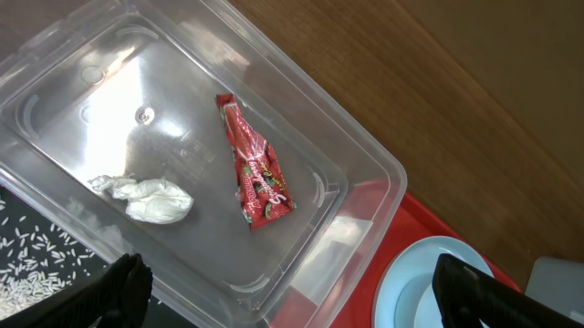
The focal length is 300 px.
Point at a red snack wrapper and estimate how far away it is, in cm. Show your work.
Location: (266, 200)
Edge pixels: (224, 94), (273, 221)
Span in pixels = sqrt((273 - 224)^2 + (221 - 94)^2) = 136 px
True span: about 13.6 cm
Distance from the camera = focal length * true span / span in pixels = 300 * 13.6 / 136 = 30.0 cm
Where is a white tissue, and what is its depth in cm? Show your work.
Location: (159, 201)
Edge pixels: (139, 219), (142, 181)
Span in pixels = sqrt((142 - 139)^2 + (219 - 181)^2) = 38 px
True span: about 3.2 cm
Distance from the camera = focal length * true span / span in pixels = 300 * 3.2 / 38 = 25.3 cm
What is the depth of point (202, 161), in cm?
29.4
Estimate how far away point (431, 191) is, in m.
0.386
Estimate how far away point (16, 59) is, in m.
0.258
